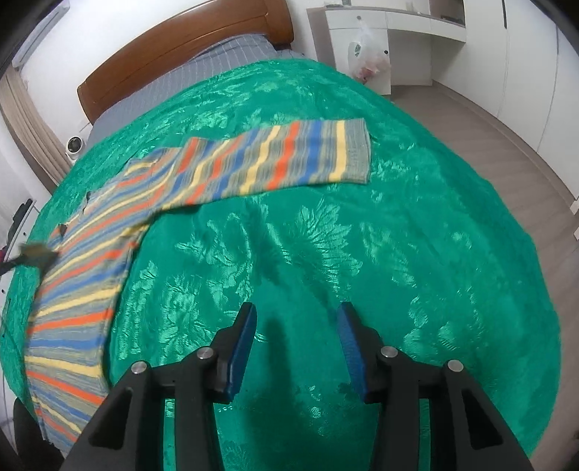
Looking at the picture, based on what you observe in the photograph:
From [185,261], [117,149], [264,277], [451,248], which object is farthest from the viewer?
[117,149]

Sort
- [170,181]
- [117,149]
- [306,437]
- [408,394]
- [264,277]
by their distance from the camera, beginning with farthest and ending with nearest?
[117,149] > [170,181] > [264,277] > [306,437] > [408,394]

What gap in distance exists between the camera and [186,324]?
0.144 meters

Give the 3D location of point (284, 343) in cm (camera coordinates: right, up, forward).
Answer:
(-0.3, -6.2, 12.3)

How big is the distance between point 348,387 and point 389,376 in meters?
0.049

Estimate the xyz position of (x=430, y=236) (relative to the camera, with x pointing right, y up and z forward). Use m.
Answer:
(0.089, 0.000, 0.124)

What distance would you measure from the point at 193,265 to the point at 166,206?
0.312 feet

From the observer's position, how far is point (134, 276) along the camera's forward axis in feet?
0.606

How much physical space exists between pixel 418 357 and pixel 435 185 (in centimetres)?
13.2

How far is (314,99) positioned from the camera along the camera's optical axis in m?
0.290

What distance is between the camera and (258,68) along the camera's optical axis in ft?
2.081

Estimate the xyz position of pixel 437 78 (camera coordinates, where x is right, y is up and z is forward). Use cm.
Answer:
(138.9, 154.5, 145.8)

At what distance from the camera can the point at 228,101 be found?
0.414 meters

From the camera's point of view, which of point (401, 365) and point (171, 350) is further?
point (171, 350)

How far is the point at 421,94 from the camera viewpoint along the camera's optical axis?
1.483 meters

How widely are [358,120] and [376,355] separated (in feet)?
0.796

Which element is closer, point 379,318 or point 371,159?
point 379,318

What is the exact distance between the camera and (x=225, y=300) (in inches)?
5.95

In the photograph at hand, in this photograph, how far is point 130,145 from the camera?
481mm

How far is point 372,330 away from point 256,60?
1257mm

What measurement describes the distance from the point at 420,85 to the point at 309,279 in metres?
2.480

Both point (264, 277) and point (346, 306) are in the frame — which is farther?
point (264, 277)

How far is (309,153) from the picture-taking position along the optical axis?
8.20 inches
